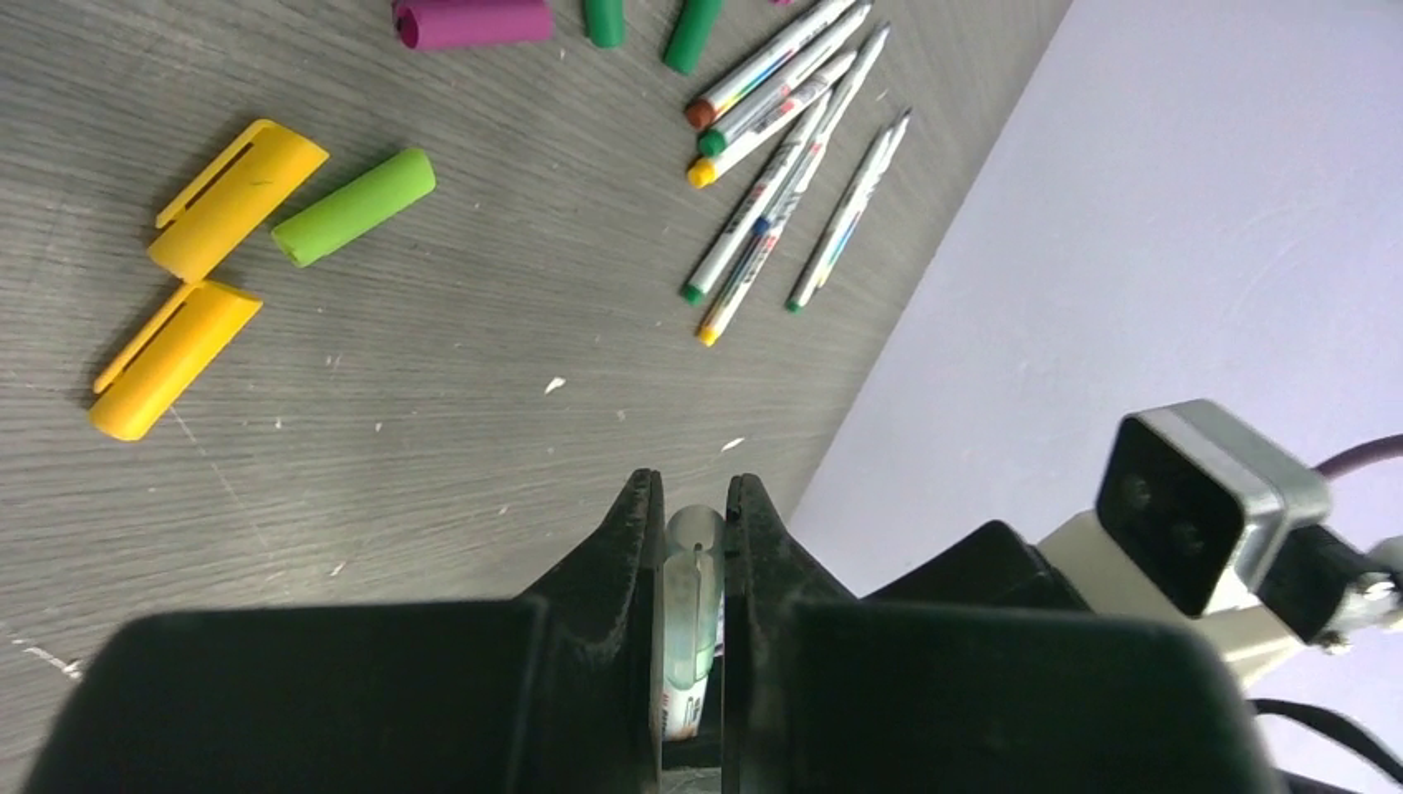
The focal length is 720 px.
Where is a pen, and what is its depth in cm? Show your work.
Pixel: (864, 182)
Edge pixels: (795, 312), (904, 111)
Size in pixels = sqrt((904 - 795)^2 + (312 - 111)^2) = 229 px
Real size ≈ 14.8 cm
Depth = focal length * real size / size in pixels = 720 * 14.8 / 229 = 46.5 cm
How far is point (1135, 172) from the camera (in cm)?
66.2
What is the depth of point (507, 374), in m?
0.273
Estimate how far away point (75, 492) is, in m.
0.166
